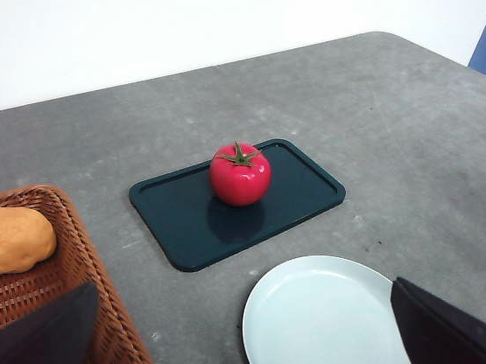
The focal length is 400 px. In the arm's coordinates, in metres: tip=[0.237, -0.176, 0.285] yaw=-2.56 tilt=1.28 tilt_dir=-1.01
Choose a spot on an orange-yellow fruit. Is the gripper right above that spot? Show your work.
Orange-yellow fruit: pixel (5, 240)
Spot straight below the gripper: below the picture
Offset right in the picture ~ -0.217 m
Offset up in the picture ~ 0.193 m
Picture right, in the arm's axes = (cos(yaw), sin(yaw)) = (cos(-2.56), sin(-2.56)) = (-0.836, -0.549)
Picture up, in the arm's axes = (-sin(yaw), cos(yaw)) = (0.549, -0.836)
Move = offset right * picture right + offset up * picture up = -0.217 * (-0.836, -0.549) + 0.193 * (0.549, -0.836) = (0.287, -0.042) m
Goal = tip + move = (0.237, -0.176) + (0.287, -0.042) = (0.524, -0.218) m
Length of the move = sqrt(0.287**2 + (-0.042)**2) = 0.290 m
Lined up (within 0.02 m)? 0.290 >= 0.02, so no
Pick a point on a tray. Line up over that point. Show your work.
Tray: pixel (306, 193)
Spot straight below the gripper: below the picture
Offset right in the picture ~ 0.096 m
Offset up in the picture ~ 0.368 m
Picture right, in the arm's axes = (cos(yaw), sin(yaw)) = (cos(-2.56), sin(-2.56)) = (-0.836, -0.549)
Picture up, in the arm's axes = (-sin(yaw), cos(yaw)) = (0.549, -0.836)
Move = offset right * picture right + offset up * picture up = 0.096 * (-0.836, -0.549) + 0.368 * (0.549, -0.836) = (0.122, -0.360) m
Goal = tip + move = (0.237, -0.176) + (0.122, -0.360) = (0.359, -0.536) m
Length of the move = sqrt(0.122**2 + (-0.360)**2) = 0.380 m
Lined up before moving (within 0.02 m)? 0.380 >= 0.02, so no
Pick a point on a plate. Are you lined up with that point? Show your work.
Plate: pixel (327, 334)
Spot straight below the gripper: below the picture
Offset right in the picture ~ 0.094 m
Offset up in the picture ~ 0.155 m
Picture right, in the arm's axes = (cos(yaw), sin(yaw)) = (cos(-2.56), sin(-2.56)) = (-0.836, -0.549)
Picture up, in the arm's axes = (-sin(yaw), cos(yaw)) = (0.549, -0.836)
Move = offset right * picture right + offset up * picture up = 0.094 * (-0.836, -0.549) + 0.155 * (0.549, -0.836) = (0.007, -0.181) m
Goal = tip + move = (0.237, -0.176) + (0.007, -0.181) = (0.244, -0.357) m
Length of the move = sqrt(0.007**2 + (-0.181)**2) = 0.181 m
Lined up (within 0.02 m)? 0.181 >= 0.02, so no
